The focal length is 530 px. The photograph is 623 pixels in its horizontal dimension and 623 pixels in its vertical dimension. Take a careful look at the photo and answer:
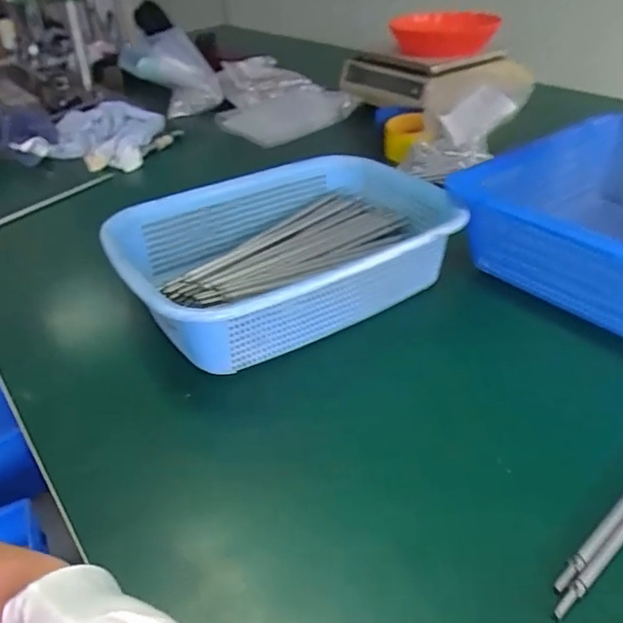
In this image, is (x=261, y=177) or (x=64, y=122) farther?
(x=64, y=122)

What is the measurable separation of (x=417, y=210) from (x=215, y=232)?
23.0 cm

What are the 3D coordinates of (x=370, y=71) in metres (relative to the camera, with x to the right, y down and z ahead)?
(0.107, -0.437, 0.971)

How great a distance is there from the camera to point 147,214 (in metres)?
0.555

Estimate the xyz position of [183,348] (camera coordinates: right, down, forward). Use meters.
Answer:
(-0.115, 0.033, 0.479)

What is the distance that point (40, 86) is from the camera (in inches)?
39.02

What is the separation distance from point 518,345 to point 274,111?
65.0 centimetres

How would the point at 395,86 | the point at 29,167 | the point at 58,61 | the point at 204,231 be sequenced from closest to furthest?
the point at 204,231 → the point at 29,167 → the point at 395,86 → the point at 58,61

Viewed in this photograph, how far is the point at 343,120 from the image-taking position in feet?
3.276

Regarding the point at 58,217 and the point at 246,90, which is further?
the point at 246,90

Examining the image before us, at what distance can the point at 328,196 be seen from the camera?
0.655m

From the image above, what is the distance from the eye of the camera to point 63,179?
84.6 centimetres

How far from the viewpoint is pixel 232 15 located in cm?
220.2

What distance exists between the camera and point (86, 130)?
86.6cm

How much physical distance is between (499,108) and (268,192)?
1.365 ft

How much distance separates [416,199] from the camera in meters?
0.612

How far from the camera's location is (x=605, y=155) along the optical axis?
679mm

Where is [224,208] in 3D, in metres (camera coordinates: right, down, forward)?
(-0.099, -0.117, 0.604)

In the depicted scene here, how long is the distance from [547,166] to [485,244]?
0.175 meters

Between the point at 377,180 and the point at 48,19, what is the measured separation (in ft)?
3.064

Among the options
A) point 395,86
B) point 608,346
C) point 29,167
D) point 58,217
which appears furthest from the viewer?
point 395,86

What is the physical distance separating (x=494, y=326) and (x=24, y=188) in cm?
72.6

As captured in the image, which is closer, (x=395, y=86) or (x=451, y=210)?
(x=451, y=210)
